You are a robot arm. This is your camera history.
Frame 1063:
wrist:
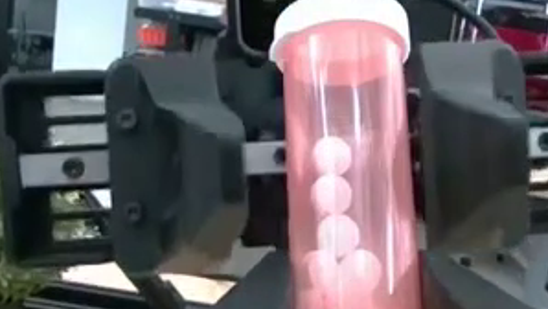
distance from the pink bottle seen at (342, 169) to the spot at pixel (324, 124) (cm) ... 0.9
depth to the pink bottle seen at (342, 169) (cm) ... 10.4
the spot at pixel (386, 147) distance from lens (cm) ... 10.4
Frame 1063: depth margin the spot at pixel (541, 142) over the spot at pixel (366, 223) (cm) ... 7.9
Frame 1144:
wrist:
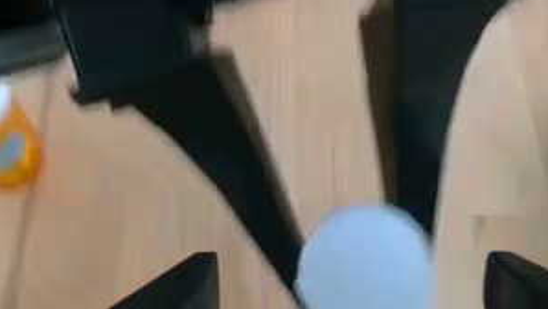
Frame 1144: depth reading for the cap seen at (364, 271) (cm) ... 11.6
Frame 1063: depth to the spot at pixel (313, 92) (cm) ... 10.7
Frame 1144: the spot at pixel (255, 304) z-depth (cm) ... 29.4
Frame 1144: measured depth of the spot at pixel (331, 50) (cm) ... 36.7
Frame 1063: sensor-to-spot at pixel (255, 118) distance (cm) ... 18.2
